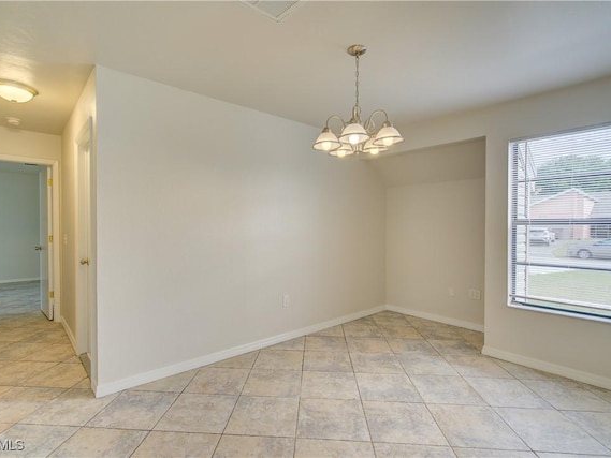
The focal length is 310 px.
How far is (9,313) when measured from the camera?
4412mm

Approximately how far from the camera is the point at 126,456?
5.66 ft

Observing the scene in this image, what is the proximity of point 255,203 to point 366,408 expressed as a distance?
6.87 feet

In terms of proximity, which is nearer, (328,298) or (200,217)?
(200,217)

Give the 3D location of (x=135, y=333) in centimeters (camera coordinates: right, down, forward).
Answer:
(-138, 84, 248)

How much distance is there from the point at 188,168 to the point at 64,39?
1.18 metres

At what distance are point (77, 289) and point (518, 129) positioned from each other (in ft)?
15.1

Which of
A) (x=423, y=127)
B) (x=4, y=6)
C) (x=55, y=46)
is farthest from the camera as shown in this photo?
(x=423, y=127)

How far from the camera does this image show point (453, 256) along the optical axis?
14.0 feet

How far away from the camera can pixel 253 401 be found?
2.30m

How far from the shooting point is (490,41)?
2.09m

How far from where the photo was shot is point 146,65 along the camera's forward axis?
230cm

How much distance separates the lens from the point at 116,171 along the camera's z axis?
2.38 meters

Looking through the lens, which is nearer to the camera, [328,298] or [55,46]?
[55,46]

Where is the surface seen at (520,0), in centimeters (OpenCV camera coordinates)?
(114, -122, 173)

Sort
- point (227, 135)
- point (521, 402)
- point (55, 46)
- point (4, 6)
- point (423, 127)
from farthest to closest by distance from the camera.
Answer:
point (423, 127) > point (227, 135) > point (521, 402) > point (55, 46) > point (4, 6)

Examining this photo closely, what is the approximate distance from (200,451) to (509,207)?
10.8ft

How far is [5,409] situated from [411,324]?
4096 mm

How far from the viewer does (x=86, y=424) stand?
6.51 feet

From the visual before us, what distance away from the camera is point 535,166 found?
3.06m

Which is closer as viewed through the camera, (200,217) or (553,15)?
(553,15)

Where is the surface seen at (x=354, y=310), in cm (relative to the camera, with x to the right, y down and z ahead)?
(68, 114, 441)

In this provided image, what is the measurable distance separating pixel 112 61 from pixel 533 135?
3622 mm
